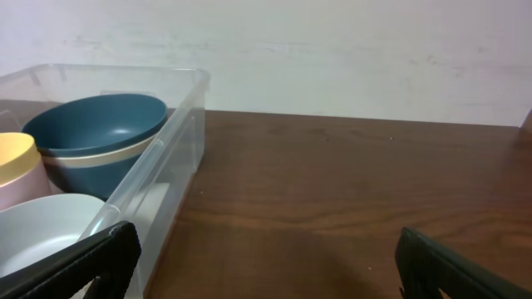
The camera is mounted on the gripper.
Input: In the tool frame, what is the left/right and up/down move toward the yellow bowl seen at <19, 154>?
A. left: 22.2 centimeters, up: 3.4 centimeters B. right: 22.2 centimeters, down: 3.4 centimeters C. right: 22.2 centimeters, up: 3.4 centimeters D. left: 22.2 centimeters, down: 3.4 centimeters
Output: D
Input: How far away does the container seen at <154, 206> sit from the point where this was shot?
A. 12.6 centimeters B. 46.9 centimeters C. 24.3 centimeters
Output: C
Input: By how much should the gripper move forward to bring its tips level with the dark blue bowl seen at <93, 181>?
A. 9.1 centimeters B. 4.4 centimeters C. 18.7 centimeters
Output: C
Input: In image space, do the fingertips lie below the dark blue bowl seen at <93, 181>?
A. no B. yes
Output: B
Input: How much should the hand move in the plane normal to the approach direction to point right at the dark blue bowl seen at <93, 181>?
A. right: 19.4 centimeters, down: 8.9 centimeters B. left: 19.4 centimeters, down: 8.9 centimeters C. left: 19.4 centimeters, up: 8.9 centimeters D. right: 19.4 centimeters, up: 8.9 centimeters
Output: B
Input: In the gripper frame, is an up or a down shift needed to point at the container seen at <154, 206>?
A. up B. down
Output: B
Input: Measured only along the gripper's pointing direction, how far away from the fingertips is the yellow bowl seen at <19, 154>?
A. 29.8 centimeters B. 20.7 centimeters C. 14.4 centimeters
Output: C
